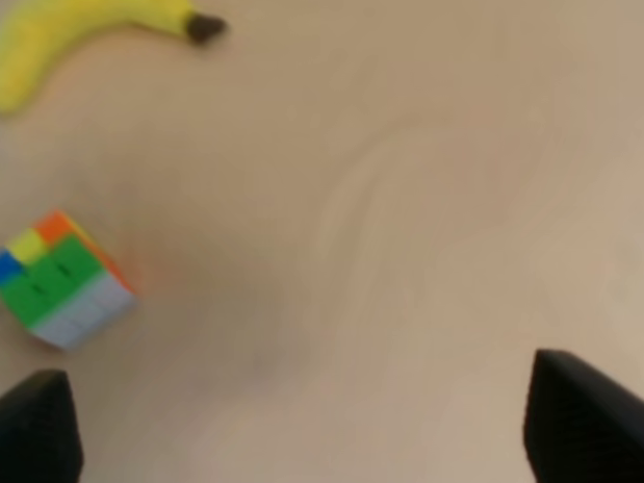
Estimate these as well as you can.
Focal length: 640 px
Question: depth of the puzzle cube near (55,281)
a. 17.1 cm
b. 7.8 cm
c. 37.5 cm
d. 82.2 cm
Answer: c

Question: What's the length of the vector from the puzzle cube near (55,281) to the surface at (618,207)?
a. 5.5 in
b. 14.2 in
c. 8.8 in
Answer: b

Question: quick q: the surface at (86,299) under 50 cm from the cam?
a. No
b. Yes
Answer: b

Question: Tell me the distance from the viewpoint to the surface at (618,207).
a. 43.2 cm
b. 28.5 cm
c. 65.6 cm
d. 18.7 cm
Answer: a

